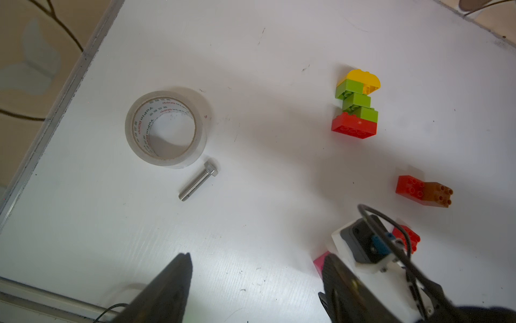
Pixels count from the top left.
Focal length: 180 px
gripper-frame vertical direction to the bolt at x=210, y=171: down
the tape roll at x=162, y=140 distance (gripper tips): 25 cm
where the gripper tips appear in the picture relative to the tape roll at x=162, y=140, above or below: below
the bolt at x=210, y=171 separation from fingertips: 18 cm
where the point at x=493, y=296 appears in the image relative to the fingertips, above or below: below
